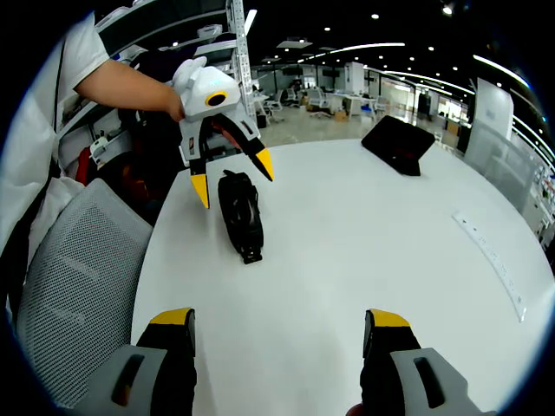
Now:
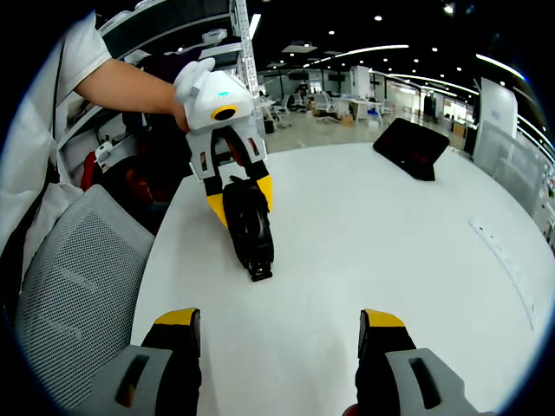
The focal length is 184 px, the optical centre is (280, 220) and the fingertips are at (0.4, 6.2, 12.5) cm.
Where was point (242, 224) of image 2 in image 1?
[235, 212]
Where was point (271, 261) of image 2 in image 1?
[261, 246]
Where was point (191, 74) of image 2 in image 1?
[187, 69]
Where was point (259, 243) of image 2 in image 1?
[250, 229]
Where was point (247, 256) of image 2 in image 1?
[239, 241]
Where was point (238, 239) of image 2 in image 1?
[231, 225]
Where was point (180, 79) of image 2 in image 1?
[178, 74]
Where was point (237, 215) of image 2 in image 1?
[230, 203]
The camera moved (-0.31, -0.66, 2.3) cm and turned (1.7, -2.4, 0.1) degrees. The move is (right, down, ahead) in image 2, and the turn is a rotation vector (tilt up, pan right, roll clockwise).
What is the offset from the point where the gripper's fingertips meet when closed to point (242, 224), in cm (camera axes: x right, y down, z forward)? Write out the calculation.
In image 1: (235, 212)
Lens distortion: small
With the camera's turn undone = (235, 212) rotated by (-1.7, 2.4, -0.1) degrees = (243, 218)
Parallax in y = 218 - 224 = -6 px, too small to triangulate
Depth ≈ 19.2 cm
Right of the camera = (x - centre x) * depth / focal length = (242 - 280) * 19.2 / 184 = -4.0 cm
Down from the camera = (y - centre y) * depth / focal length = (224 - 220) * 19.2 / 184 = 0.4 cm
From the fingertips = (right, down, depth) - fingertips = (-4.0, 0.4, 19.2) - (0.4, 6.2, 12.5) = (-4.4, -5.8, 6.7) cm
Between the fingers? no
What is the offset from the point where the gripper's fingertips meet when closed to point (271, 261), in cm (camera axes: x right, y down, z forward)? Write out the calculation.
In image 1: (261, 246)
Lens distortion: small
With the camera's turn undone = (261, 246) rotated by (-1.7, 2.4, -0.1) degrees = (269, 252)
Parallax in y = 252 - 261 = -9 px, too small to triangulate
Depth ≈ 20.7 cm
Right of the camera = (x - centre x) * depth / focal length = (271 - 280) * 20.7 / 184 = -1.0 cm
Down from the camera = (y - centre y) * depth / focal length = (261 - 220) * 20.7 / 184 = 4.6 cm
From the fingertips = (right, down, depth) - fingertips = (-1.0, 4.6, 20.7) - (0.4, 6.2, 12.5) = (-1.4, -1.6, 8.2) cm
Between the fingers? no
